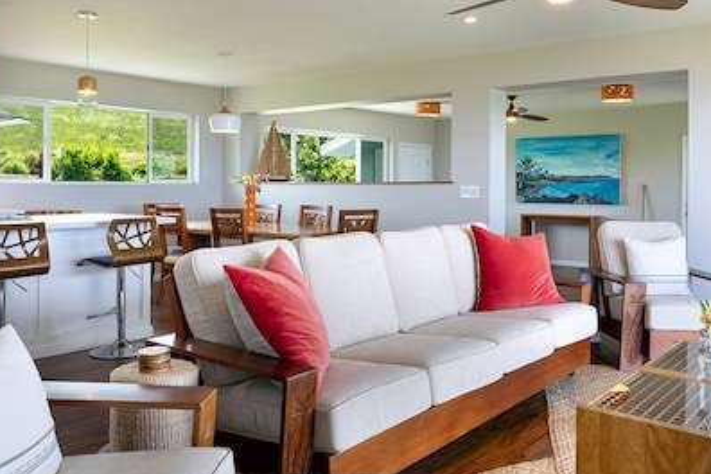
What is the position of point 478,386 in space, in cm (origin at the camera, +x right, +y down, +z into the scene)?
(52, 63, 282)

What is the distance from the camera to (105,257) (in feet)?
15.6

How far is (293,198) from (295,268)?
18.7 feet

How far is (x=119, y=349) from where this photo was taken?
456 centimetres

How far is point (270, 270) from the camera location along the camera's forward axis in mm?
2594

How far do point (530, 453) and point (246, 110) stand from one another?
659 cm

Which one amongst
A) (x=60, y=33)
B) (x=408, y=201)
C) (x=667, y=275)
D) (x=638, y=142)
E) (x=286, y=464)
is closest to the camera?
(x=286, y=464)

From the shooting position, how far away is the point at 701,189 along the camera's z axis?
193 inches

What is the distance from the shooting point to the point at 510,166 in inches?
404

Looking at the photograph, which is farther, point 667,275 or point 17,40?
point 17,40

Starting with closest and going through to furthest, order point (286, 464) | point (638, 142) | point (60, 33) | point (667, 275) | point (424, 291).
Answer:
point (286, 464) < point (424, 291) < point (667, 275) < point (60, 33) < point (638, 142)

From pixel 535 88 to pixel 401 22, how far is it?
5.77ft

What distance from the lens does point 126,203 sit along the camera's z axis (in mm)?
7940

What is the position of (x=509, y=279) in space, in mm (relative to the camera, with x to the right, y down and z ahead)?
(887, 238, 3773)

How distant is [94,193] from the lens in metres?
7.64

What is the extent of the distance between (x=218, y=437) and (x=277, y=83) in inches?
247

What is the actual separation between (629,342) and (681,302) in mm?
419

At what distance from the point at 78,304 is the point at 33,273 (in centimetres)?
71

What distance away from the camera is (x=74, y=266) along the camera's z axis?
4.77 metres

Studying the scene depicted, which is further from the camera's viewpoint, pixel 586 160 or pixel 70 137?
pixel 586 160

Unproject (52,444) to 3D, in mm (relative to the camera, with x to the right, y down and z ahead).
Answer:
(-773, 525, 1772)

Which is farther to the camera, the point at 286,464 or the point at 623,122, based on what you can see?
the point at 623,122

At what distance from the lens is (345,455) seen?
7.25 feet
